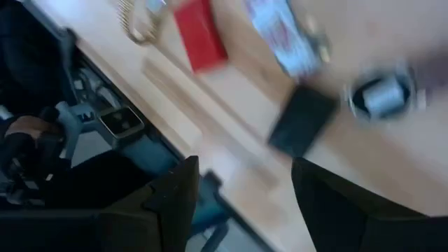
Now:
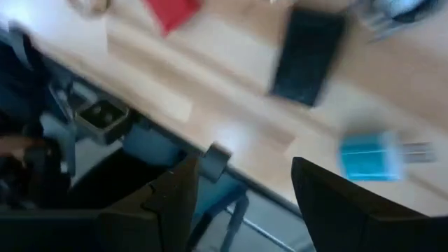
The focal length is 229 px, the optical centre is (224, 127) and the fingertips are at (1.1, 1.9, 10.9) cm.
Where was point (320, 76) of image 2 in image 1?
[311, 138]
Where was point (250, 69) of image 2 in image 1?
[256, 119]
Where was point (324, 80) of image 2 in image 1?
[313, 142]
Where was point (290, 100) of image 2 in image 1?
[281, 152]
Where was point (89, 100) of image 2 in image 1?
[112, 106]
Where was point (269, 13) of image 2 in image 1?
[282, 82]
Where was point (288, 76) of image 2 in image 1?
[283, 132]
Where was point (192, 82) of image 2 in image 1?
[206, 115]
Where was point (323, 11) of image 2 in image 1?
[320, 94]
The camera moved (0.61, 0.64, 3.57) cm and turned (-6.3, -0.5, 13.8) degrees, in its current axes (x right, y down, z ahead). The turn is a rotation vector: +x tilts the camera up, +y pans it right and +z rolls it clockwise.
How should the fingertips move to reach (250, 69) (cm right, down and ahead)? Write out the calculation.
Match in image 1: (256, 119)
Lens distortion: small
With the camera's turn undone = (256, 119) rotated by (6.3, 0.5, -13.8) degrees = (252, 86)
Disparity in y = 86 − 69 = 17 px
Pixels from centre = 86 − 127 = -41 px
Depth = (focal length × move down − pixels from centre × move ahead) ÷ disparity = (229 × 0.64 − (-41) × 3.57) ÷ 17 = (146.56 − (-146.37)) ÷ 17 = 292.93 ÷ 17 = 17.2 cm
Right of the camera = (x − centre x) × depth ÷ focal length = (250 − 224) × 17.2 ÷ 229 = 2.0 cm
Down from the camera = (y − centre y) × depth ÷ focal length = (69 − 127) × 17.2 ÷ 229 = -4.4 cm
From the fingertips = (right, down, depth) − fingertips = (2.0, -4.4, 17.2) − (1.1, 1.9, 10.9) = (0.9, -6.3, 6.3) cm
Between the fingers? no
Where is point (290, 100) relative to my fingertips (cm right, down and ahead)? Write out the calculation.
Match in image 1: (281, 152)
Lens distortion: small
With the camera's turn undone = (281, 152) rotated by (6.3, 0.5, -13.8) degrees = (284, 112)
Disparity in y = 112 − 100 = 12 px
Pixels from centre = 112 − 127 = -15 px
Depth = (focal length × move down − pixels from centre × move ahead) ÷ disparity = (229 × 0.64 − (-15) × 3.57) ÷ 12 = (146.56 − (-53.55)) ÷ 12 = 200.11 ÷ 12 = 16.7 cm
Right of the camera = (x − centre x) × depth ÷ focal length = (290 − 224) × 16.7 ÷ 229 = 4.8 cm
Down from the camera = (y − centre y) × depth ÷ focal length = (100 − 127) × 16.7 ÷ 229 = -2.0 cm
From the fingertips = (right, down, depth) − fingertips = (4.8, -2.0, 16.7) − (1.1, 1.9, 10.9) = (3.7, -3.9, 5.8) cm
Between the fingers? no
